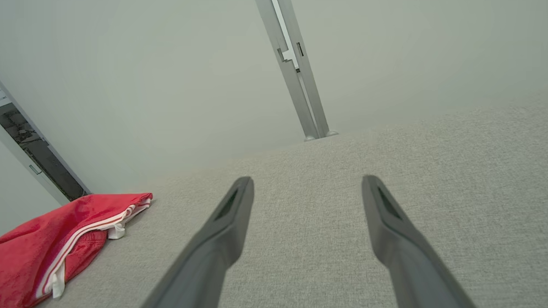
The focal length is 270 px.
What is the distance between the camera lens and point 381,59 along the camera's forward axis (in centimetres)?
67.8

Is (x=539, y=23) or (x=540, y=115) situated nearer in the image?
(x=540, y=115)

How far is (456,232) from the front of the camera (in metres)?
0.219

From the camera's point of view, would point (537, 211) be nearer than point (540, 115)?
Yes

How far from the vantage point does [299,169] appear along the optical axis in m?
0.408

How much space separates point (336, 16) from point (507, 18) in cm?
38.8

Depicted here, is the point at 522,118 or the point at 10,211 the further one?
the point at 10,211

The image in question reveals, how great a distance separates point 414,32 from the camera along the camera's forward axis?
629 millimetres

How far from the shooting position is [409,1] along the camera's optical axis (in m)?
0.602

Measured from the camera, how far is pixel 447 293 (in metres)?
0.058

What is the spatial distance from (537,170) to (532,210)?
0.191 feet

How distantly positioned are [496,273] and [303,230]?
170mm

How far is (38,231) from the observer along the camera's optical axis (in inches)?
15.38

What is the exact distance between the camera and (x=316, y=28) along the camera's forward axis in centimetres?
68.3

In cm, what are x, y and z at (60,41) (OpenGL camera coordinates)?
(-66.1, 34.9, -88.1)

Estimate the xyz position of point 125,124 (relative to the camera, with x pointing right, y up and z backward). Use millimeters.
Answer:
(-517, 102, -991)

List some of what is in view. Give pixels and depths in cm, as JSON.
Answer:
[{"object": "garment", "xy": [38, 257], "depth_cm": 37.7}]

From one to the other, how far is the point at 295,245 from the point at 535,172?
0.247 metres
